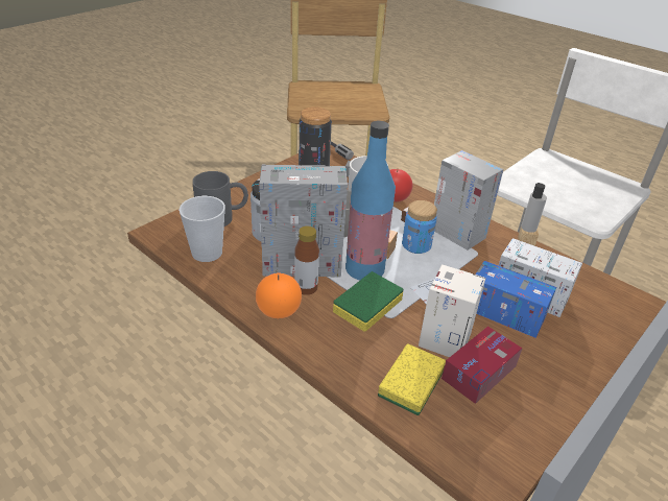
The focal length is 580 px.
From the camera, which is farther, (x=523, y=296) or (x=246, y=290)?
(x=246, y=290)

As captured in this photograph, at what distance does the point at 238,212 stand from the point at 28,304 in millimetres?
1314

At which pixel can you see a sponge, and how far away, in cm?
(411,379), 89.0 cm

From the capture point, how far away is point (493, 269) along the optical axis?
103.2 cm

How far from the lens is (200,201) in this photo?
3.669 ft

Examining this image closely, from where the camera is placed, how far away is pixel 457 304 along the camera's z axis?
89.2cm

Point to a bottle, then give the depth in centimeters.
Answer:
(307, 260), 101.5 centimeters

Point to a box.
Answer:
[466, 198]

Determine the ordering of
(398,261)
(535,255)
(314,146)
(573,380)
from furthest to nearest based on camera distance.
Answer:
(314,146) > (398,261) > (535,255) > (573,380)

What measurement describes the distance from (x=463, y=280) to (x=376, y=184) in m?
0.21

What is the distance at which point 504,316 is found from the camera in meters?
1.02

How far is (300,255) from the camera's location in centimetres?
101.2

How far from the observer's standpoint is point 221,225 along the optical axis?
1092 millimetres

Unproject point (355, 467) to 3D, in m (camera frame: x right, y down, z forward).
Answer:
(0.061, 0.626, 1.689)

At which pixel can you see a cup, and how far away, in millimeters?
(204, 231), 1068 millimeters

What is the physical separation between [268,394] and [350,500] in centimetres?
43.4

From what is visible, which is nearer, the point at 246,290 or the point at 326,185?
the point at 326,185

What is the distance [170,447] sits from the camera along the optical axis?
5.597ft

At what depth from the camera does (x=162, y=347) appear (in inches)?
79.23

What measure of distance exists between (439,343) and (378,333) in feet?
0.35

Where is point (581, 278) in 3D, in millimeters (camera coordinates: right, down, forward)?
(477, 53, 1141)
